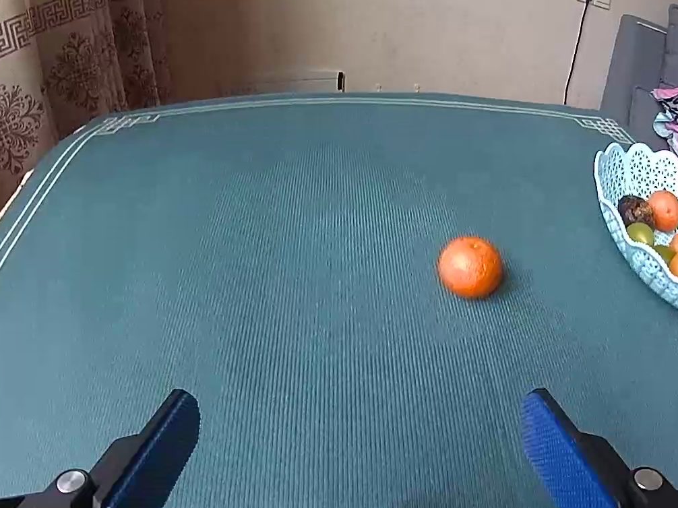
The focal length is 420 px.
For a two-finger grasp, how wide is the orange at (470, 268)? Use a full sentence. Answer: The width of the orange at (470, 268) is 40 mm.
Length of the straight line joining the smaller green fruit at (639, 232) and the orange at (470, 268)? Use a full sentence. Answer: Taking depth into account, the smaller green fruit at (639, 232) and the orange at (470, 268) are 167 mm apart.
